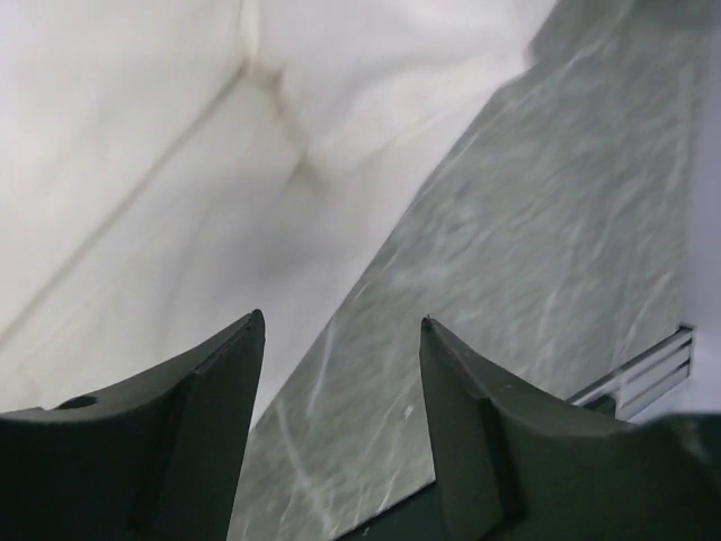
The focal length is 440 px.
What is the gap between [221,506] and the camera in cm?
10.6

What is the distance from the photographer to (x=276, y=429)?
0.268 m

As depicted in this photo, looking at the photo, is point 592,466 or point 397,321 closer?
point 592,466

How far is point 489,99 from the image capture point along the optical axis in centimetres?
31.0

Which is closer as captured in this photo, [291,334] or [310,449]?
[291,334]

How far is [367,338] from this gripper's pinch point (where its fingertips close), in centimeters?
14.5

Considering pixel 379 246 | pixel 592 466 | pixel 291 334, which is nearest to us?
pixel 592 466

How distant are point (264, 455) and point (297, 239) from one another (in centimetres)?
13.3

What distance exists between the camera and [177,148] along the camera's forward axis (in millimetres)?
210

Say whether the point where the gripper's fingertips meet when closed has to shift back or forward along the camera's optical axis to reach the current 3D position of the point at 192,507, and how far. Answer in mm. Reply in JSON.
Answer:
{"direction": "back", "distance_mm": 61}

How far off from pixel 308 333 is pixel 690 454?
0.243 meters

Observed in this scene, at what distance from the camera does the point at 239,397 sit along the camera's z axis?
119mm

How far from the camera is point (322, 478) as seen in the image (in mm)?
294

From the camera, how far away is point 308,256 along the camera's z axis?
0.258m

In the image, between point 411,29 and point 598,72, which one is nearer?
point 411,29

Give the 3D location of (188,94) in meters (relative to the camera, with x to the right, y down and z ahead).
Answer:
(-0.081, -0.085, 0.208)

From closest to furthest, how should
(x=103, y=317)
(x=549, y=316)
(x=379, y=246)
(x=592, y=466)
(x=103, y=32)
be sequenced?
(x=592, y=466), (x=103, y=32), (x=103, y=317), (x=379, y=246), (x=549, y=316)

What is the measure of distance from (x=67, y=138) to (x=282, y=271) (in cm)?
11.8

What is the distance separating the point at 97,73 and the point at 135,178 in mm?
46

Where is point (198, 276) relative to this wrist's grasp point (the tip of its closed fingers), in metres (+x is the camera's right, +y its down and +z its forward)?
(-0.077, -0.016, 0.078)

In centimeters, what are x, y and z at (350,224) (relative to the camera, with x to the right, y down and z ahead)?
(-0.5, -2.9, 26.9)

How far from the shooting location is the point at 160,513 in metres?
0.075

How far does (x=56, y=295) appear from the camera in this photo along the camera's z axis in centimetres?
19.5

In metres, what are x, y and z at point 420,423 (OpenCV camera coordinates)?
(0.047, 0.114, 0.334)

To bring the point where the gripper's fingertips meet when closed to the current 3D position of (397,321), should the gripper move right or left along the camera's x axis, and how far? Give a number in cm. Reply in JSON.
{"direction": "right", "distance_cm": 3.2}

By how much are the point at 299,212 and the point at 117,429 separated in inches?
7.76

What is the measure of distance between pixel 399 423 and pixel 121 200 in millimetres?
233
